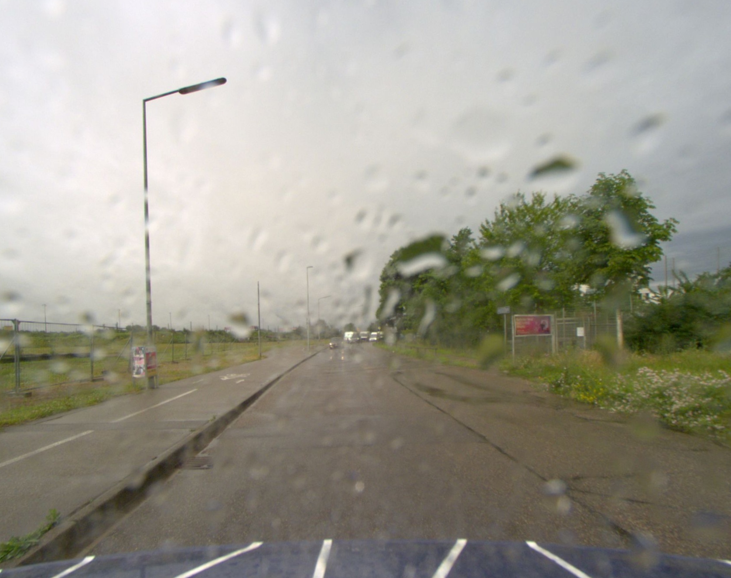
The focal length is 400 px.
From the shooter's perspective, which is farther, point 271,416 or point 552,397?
point 552,397

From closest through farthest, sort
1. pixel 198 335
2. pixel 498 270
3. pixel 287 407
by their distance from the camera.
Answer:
pixel 287 407
pixel 498 270
pixel 198 335

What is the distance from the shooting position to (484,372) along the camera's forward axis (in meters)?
15.6

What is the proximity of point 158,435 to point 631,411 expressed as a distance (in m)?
8.40

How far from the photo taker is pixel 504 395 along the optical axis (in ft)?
33.6

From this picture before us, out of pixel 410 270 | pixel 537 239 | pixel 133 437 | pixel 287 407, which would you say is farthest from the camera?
pixel 410 270

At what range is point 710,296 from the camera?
15.4 meters

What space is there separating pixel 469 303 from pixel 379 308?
92.9 feet

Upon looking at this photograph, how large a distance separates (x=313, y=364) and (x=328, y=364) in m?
1.43

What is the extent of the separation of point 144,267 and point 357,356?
19.3 metres

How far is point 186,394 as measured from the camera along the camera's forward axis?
10303 mm

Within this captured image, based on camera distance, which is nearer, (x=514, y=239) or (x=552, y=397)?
(x=552, y=397)

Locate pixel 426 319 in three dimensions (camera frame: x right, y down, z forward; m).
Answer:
(7.30, 3.96, 50.33)

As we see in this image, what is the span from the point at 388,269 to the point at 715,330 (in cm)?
4232

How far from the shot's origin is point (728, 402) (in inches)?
246

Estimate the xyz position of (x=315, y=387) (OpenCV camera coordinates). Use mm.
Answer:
(-1647, 3151, 12355)

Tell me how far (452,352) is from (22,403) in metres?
24.6

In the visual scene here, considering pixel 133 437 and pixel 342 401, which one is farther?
pixel 342 401

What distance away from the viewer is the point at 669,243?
14.8 metres

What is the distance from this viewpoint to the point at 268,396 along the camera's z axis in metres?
10.5

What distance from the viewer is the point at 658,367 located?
1212cm

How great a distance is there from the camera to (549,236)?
23.2 m

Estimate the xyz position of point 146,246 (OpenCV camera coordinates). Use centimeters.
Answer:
(-629, -122, 1106)
